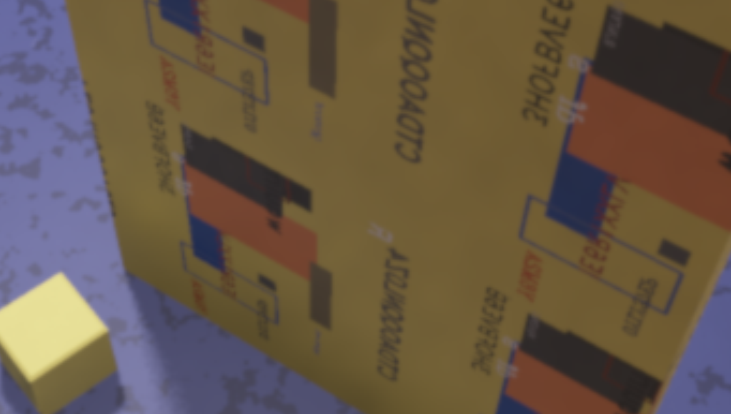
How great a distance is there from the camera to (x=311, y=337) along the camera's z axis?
418 millimetres

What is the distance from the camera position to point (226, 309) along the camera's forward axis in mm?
442

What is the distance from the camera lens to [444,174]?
0.31 meters

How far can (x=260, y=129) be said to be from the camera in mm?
341

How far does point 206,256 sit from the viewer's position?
0.42 meters

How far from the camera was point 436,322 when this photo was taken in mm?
363
